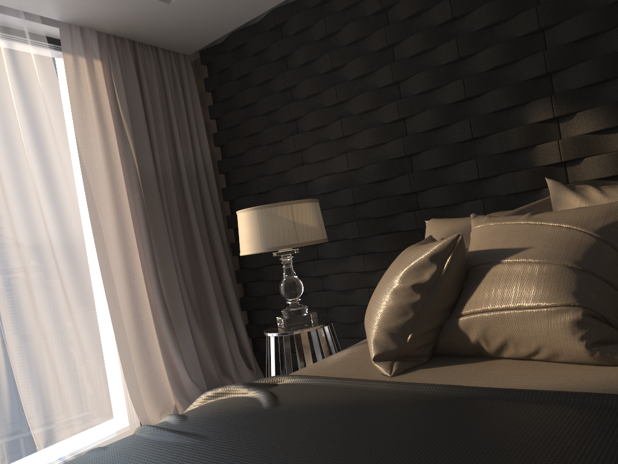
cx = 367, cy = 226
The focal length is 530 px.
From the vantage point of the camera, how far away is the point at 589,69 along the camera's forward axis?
7.33 ft

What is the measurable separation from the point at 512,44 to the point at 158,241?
2405mm

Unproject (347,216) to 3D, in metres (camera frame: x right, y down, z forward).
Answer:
(-0.12, -0.06, 3.16)

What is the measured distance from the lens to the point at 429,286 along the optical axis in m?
1.59

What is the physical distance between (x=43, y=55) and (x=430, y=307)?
2.72m

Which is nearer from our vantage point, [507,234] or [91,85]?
[507,234]

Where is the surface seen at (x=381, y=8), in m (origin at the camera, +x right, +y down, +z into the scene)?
(0.07, -1.17, 2.84)

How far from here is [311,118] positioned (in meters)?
3.22

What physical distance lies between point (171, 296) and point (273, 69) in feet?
5.21

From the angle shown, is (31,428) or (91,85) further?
(91,85)

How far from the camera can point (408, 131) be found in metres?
2.86

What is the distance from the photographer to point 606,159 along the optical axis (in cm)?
223

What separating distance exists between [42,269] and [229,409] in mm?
1932

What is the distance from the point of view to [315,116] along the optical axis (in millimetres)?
3197

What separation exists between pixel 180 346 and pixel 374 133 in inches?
71.2

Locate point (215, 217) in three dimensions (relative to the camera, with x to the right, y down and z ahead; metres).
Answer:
(-1.08, -0.06, 3.79)

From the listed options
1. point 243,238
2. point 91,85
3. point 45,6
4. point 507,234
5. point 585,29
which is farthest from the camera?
point 91,85

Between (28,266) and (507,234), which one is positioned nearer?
(507,234)

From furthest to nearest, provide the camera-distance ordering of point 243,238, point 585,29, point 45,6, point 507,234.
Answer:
point 45,6 → point 243,238 → point 585,29 → point 507,234

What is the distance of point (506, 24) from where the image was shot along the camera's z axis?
247 cm

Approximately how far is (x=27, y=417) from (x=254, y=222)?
1.52 m

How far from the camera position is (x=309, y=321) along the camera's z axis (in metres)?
2.74

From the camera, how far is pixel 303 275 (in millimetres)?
3436
